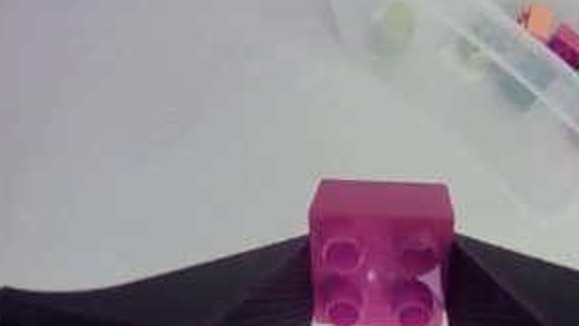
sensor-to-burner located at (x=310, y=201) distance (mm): burner not found
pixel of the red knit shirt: no red knit shirt in view
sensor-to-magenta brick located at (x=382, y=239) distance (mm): 97
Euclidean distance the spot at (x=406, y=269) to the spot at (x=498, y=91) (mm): 283
